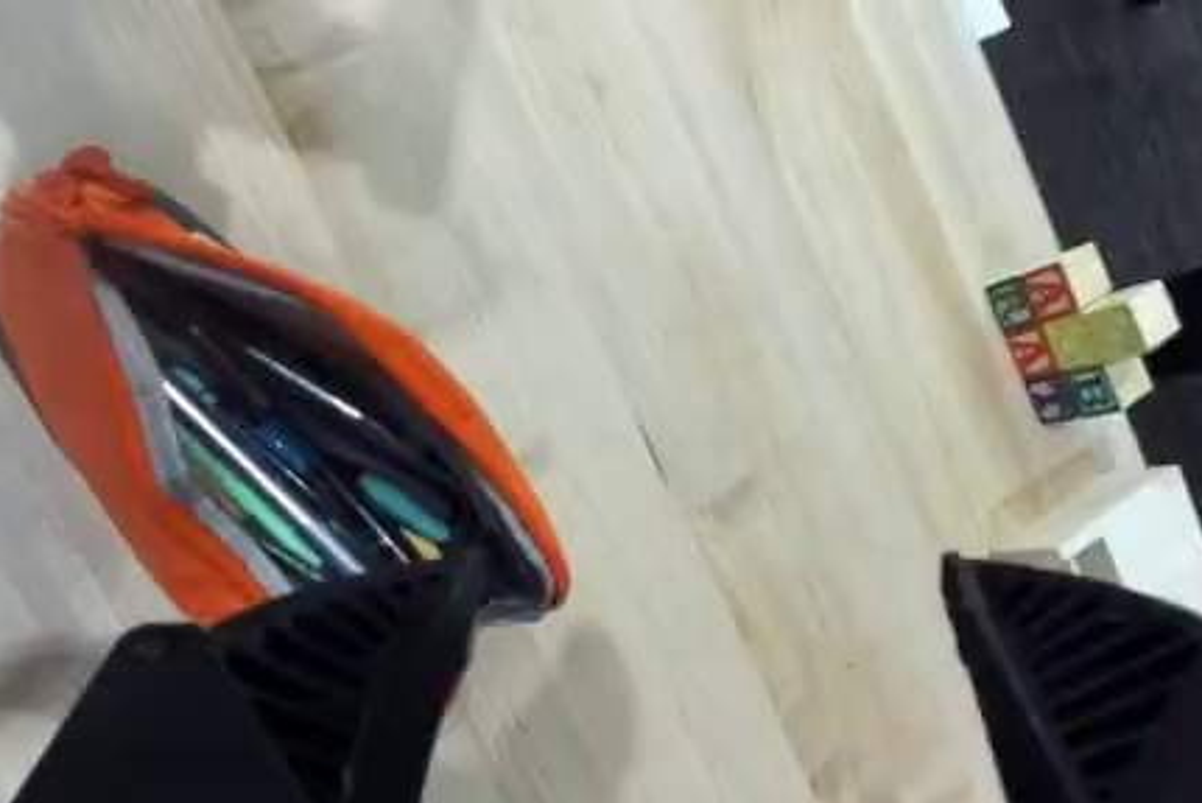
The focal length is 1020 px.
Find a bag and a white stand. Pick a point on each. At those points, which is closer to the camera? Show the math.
Bag: pixel (451, 449), depth: about 35.3 cm
White stand: pixel (1147, 544), depth: about 57.1 cm
Compare the depths: 35.3 < 57.1
Answer: bag
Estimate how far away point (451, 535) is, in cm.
39.3
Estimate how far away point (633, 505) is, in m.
0.480
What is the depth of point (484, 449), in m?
0.349
